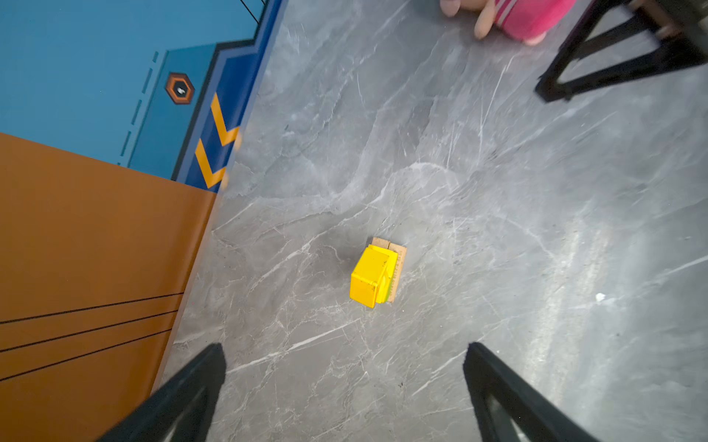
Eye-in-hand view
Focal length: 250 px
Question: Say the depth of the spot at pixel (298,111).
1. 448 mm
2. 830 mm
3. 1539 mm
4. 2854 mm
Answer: 1

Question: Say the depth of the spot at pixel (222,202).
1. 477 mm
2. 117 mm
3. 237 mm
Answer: 1

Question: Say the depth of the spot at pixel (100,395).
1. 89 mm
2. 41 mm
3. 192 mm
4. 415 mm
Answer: 4

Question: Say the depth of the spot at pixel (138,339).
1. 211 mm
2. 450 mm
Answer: 2

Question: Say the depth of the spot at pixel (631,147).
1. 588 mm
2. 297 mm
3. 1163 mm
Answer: 2

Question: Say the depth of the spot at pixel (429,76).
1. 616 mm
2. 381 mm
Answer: 2

